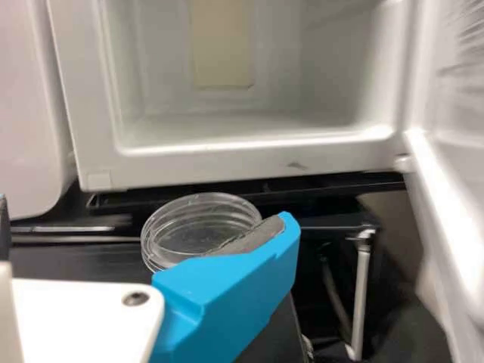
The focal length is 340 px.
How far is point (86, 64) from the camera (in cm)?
27.2
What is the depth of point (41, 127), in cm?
32.0
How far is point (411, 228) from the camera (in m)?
0.42
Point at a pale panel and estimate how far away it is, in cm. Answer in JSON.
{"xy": [221, 44], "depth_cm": 54.8}
